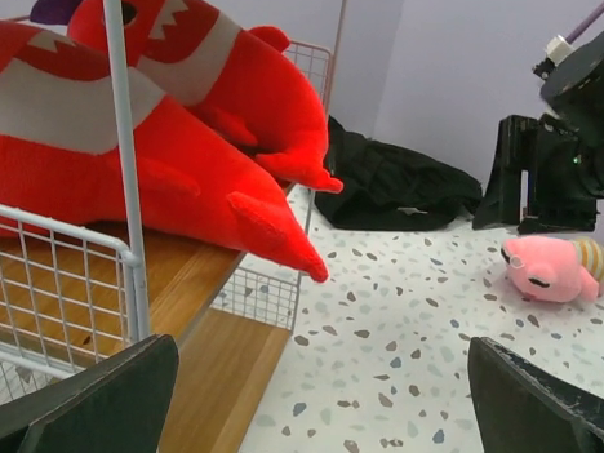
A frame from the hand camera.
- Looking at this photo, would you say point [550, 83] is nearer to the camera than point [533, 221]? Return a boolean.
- true
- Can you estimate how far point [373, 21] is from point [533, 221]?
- about 682 mm
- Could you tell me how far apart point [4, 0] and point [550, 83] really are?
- about 626 mm
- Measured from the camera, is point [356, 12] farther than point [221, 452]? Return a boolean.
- true
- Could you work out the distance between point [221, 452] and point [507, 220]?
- about 332 mm
